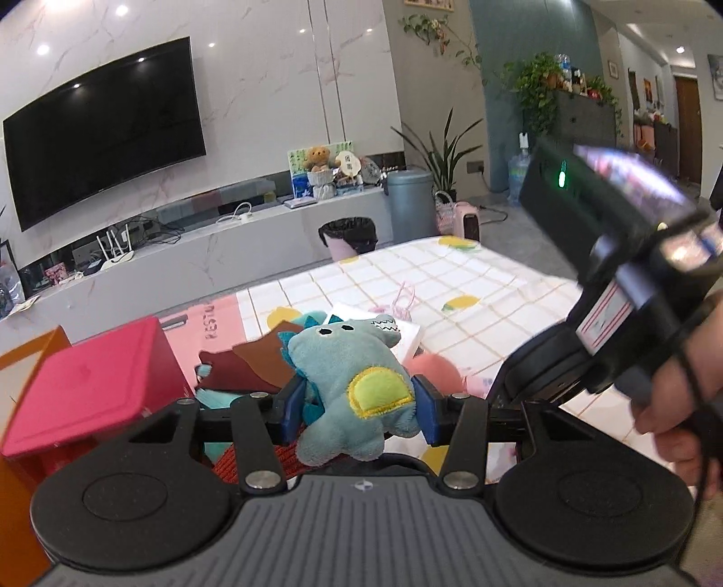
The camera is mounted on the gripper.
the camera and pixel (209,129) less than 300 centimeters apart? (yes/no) Yes
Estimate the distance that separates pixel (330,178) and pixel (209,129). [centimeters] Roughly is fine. Approx. 72 centimeters
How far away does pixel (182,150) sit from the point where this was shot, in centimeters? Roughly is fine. Approx. 138 centimeters
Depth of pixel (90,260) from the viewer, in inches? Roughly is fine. Approx. 55 inches
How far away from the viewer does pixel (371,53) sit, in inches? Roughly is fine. Approx. 64 inches
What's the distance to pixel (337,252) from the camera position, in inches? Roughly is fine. Approx. 57 inches
